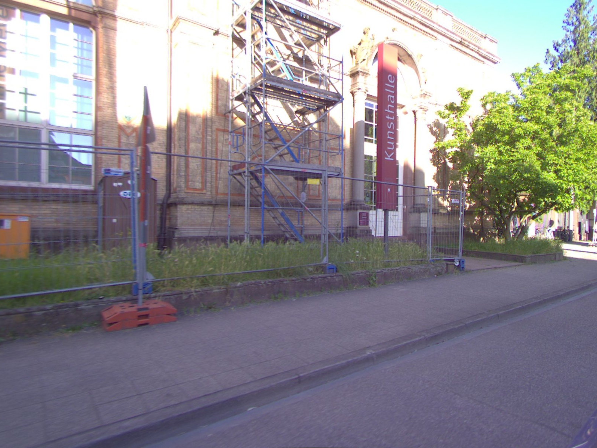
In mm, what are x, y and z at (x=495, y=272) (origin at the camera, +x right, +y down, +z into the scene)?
(5394, 1281, 9908)

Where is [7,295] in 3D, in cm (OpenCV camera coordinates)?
(-342, 81, 455)

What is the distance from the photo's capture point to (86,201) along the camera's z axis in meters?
9.56

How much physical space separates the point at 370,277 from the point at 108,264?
4.90 m

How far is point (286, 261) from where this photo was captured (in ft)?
23.7

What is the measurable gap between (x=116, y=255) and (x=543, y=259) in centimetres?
1351

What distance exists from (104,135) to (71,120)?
0.88 meters

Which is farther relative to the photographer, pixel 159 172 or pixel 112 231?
pixel 159 172

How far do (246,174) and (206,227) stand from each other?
77.1 inches

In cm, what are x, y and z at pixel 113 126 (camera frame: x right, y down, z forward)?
(-486, -248, 997)

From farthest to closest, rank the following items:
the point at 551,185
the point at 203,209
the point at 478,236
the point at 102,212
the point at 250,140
the point at 478,236
the point at 551,185
the point at 250,140
the point at 203,209
the point at 102,212

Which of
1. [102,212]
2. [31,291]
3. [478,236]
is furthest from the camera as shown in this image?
[478,236]

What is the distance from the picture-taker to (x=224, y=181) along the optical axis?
10.8 metres

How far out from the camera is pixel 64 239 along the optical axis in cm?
916

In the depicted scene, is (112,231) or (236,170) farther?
(236,170)

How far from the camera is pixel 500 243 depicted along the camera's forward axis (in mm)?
14376

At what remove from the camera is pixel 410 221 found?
15334mm

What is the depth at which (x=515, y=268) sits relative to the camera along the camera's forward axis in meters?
10.7

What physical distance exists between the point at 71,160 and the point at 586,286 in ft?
43.3

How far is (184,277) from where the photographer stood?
5.68 meters

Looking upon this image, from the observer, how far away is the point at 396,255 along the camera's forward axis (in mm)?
9253

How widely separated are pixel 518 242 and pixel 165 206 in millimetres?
11676

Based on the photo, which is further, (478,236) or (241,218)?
(478,236)
